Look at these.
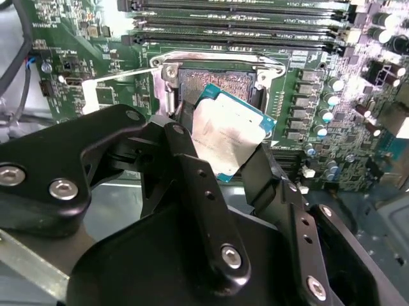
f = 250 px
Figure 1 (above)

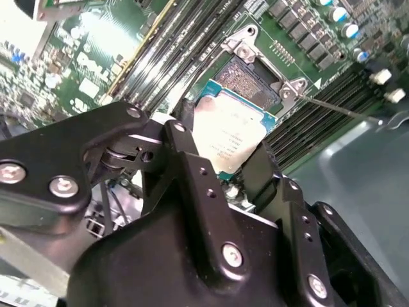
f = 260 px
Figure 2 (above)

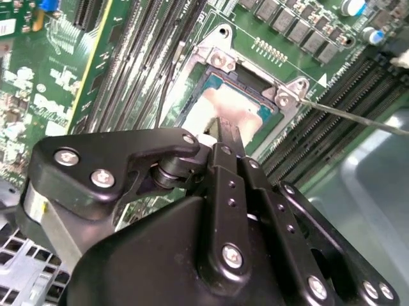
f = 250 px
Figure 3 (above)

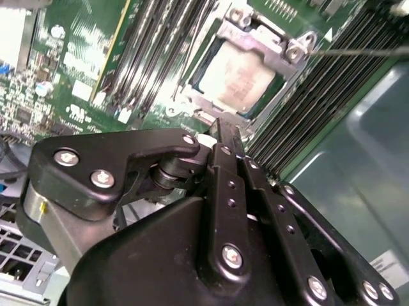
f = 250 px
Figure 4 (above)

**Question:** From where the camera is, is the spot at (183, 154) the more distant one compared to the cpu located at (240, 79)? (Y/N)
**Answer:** N

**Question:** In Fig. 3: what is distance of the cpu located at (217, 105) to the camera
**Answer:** 15.5 centimeters

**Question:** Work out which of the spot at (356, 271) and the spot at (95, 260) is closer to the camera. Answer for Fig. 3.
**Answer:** the spot at (95, 260)

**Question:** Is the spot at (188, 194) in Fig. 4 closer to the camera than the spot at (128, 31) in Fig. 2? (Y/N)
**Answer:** Y

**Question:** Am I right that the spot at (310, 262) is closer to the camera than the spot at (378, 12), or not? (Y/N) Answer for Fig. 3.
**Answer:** Y

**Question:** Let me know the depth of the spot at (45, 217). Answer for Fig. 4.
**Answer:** 7.4 centimeters

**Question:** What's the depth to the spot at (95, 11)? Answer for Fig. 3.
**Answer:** 13.0 centimeters

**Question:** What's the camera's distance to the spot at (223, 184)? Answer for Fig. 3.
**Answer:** 9.2 centimeters

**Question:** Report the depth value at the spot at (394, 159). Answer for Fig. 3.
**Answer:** 15.1 centimeters

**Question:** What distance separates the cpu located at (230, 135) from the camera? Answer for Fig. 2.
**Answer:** 15.0 centimeters

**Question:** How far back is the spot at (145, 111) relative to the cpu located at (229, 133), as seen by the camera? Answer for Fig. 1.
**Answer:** 6.8 centimeters

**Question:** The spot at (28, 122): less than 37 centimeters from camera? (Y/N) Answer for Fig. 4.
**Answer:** Y

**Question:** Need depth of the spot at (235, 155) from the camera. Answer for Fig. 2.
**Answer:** 15.8 centimeters

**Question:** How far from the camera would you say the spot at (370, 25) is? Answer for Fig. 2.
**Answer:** 17.1 centimeters

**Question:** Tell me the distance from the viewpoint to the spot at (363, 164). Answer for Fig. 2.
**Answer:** 19.0 centimeters

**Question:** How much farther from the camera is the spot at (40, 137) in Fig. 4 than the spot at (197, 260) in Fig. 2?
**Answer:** 15.2 centimeters

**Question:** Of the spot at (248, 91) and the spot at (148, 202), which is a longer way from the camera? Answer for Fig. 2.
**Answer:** the spot at (248, 91)

